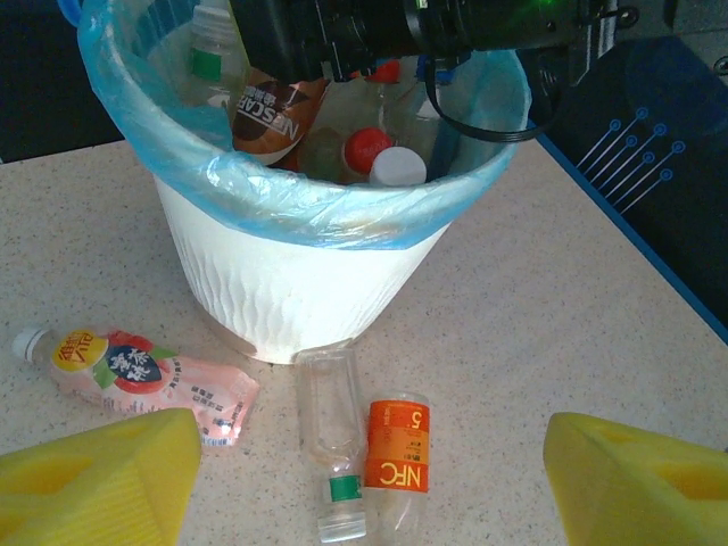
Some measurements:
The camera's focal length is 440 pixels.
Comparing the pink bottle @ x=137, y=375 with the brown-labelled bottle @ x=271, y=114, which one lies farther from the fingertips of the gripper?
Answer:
the pink bottle
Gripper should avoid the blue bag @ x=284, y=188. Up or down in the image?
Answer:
down
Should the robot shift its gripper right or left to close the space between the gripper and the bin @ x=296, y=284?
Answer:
left
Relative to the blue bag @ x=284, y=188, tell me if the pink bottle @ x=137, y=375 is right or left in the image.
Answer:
left
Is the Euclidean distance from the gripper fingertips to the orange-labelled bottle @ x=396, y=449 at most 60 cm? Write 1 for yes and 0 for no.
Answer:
1
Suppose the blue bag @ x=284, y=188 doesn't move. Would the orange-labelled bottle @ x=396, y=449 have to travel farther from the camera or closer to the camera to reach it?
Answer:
closer
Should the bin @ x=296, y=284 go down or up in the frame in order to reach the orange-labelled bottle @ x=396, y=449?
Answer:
down
